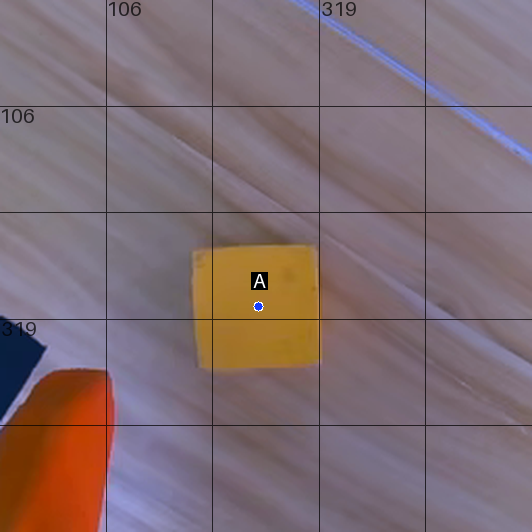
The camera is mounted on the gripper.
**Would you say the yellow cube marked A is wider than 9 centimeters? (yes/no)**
No

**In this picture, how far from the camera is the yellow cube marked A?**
25.9 centimeters

